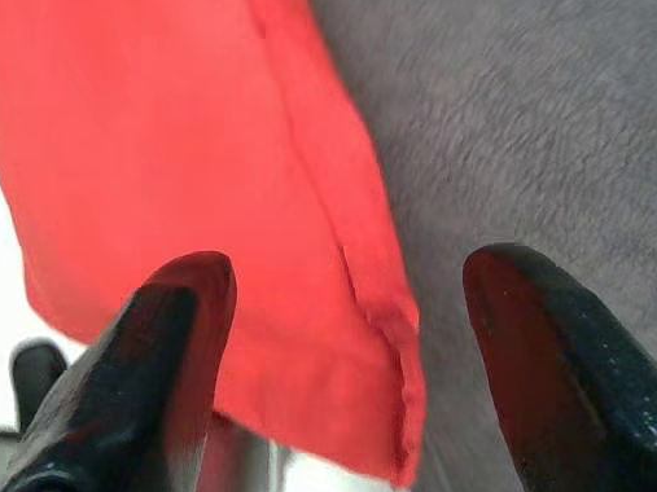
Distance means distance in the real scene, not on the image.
The Euclidean distance from pixel (289, 216) to pixel (582, 66) measures 12 centimetres.
A straight line from the grey sofa fabric at pixel (539, 83) to pixel (543, 168) would be 3 centimetres long.
Straight-line distance, pixel (612, 196) to pixel (655, 66): 5 centimetres.
The grey sofa fabric at pixel (539, 83) appears at a camera distance of 19 centimetres.
